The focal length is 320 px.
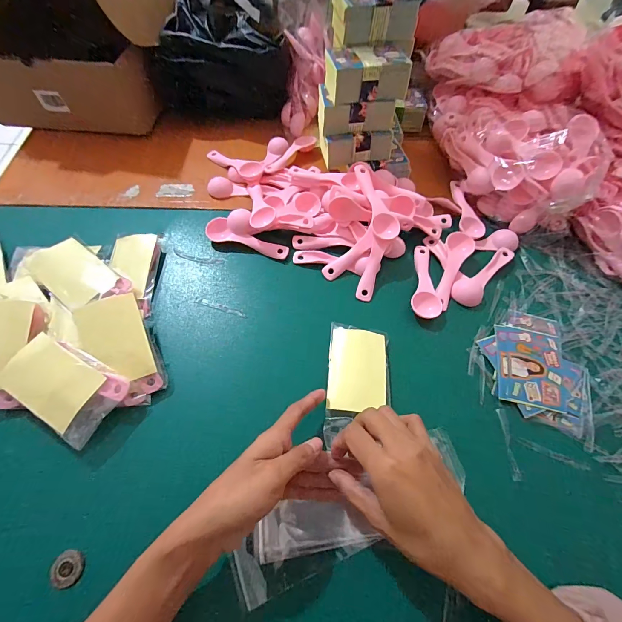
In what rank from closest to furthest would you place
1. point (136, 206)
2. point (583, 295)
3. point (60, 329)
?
point (60, 329) → point (583, 295) → point (136, 206)

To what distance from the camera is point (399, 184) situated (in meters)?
0.462

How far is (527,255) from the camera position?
449 mm

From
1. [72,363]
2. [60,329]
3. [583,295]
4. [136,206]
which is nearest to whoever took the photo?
[72,363]

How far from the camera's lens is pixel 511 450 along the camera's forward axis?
12.60 inches

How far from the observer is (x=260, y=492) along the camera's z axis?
0.748ft

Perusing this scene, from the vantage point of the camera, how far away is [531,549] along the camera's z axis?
286mm

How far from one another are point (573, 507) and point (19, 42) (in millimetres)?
835

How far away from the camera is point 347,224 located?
429 mm

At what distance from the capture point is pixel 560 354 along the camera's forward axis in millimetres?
370

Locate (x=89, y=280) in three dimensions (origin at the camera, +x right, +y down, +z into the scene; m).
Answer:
(-0.253, -0.034, 0.370)

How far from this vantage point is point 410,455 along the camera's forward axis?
0.227m

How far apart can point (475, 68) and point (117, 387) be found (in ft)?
2.079

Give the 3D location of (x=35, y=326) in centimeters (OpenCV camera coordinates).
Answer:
(-29.0, 1.7, 34.2)

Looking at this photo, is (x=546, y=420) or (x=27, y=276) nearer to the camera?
(x=546, y=420)

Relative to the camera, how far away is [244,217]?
0.428 m

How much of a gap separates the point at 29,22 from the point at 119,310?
1.332 ft

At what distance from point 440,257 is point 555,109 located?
0.289 m

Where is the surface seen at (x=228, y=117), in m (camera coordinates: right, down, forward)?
(-0.138, -0.326, 0.548)

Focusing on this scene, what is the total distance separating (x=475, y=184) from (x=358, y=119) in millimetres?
189

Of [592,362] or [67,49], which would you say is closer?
[592,362]

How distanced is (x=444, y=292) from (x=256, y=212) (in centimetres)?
26.3

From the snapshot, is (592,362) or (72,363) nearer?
(72,363)
